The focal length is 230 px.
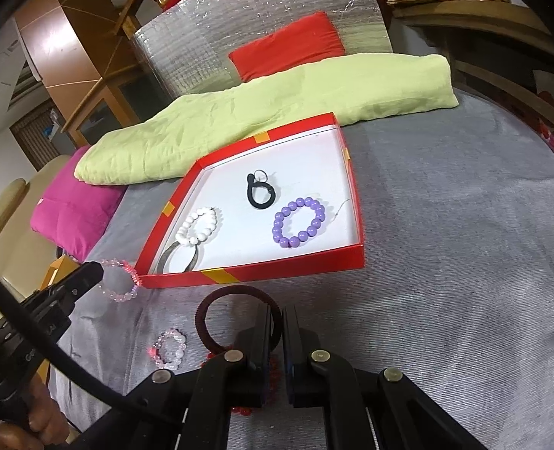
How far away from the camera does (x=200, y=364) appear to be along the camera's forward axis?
16.3 cm

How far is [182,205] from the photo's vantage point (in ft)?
1.19

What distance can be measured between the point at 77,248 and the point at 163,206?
31.0 centimetres

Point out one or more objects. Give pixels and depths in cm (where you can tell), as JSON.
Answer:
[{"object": "dark maroon band", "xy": [237, 317]}, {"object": "grey cloth", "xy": [440, 285], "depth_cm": 13.8}, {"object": "pale pink bracelet", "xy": [121, 280]}]

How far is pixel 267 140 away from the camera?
381 mm

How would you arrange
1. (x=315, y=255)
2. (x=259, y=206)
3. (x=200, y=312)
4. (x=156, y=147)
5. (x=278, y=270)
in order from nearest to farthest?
(x=200, y=312), (x=315, y=255), (x=278, y=270), (x=259, y=206), (x=156, y=147)

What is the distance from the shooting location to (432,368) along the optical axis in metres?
0.10

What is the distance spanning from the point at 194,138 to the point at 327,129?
249 mm

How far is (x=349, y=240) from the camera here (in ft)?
0.64

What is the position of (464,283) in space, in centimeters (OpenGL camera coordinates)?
(14.2, -3.9, -13.0)

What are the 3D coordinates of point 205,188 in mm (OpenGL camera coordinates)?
(-116, 61, -370)

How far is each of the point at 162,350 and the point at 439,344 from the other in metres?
0.24

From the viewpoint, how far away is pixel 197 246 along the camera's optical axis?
267 millimetres

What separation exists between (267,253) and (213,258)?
0.213 feet

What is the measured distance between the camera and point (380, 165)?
255 mm

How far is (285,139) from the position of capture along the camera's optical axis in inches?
14.61

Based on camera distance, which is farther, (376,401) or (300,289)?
(300,289)

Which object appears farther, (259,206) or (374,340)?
(259,206)
